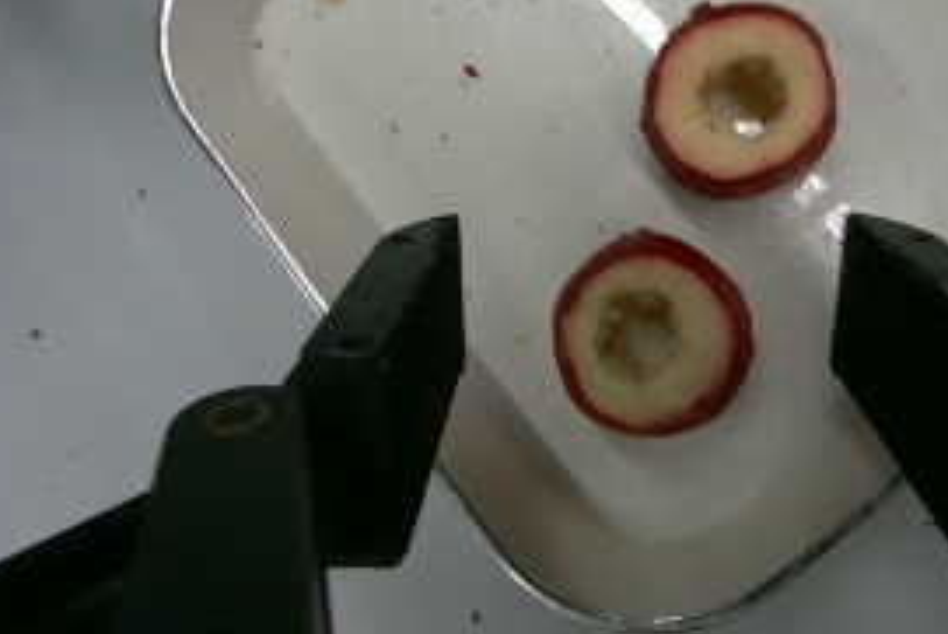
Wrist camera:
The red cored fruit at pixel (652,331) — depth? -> Depth: 0.113 m.
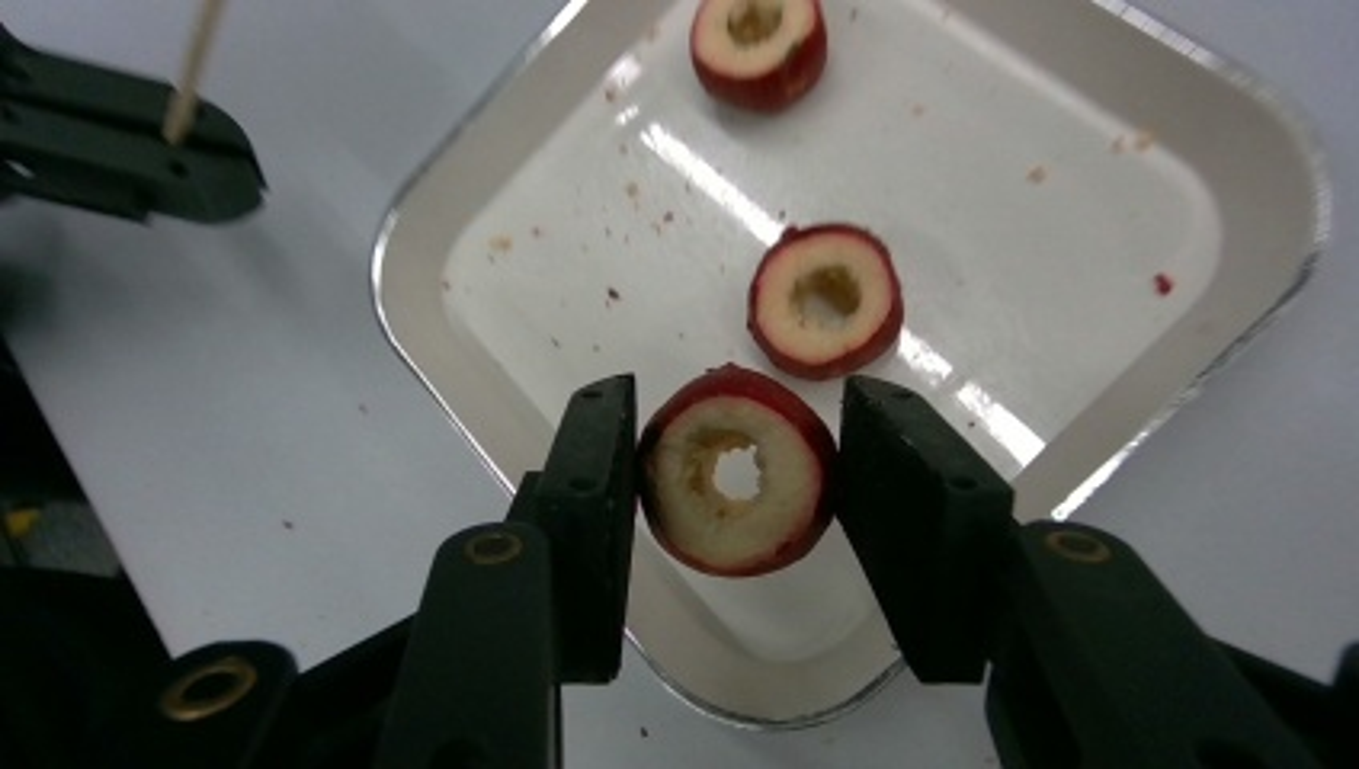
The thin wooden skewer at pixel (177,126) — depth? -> Depth: 0.134 m.
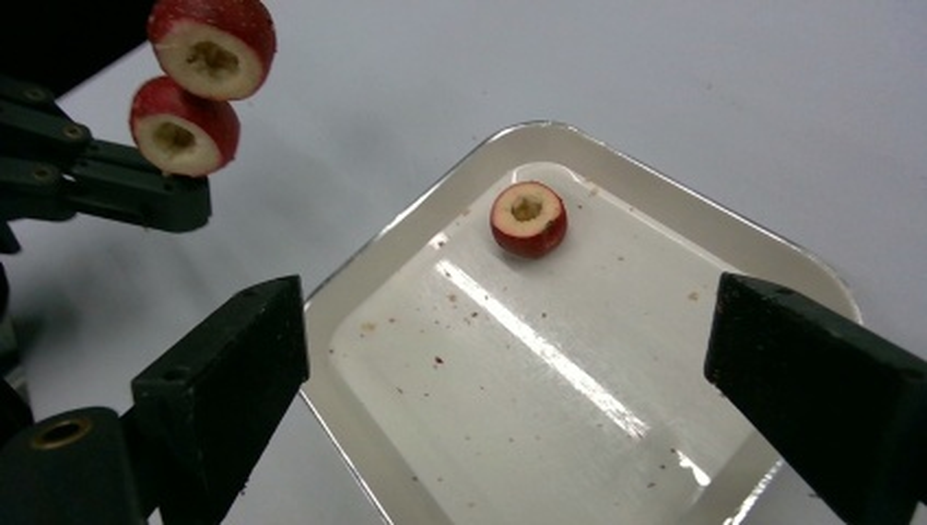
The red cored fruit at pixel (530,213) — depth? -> Depth: 0.185 m.
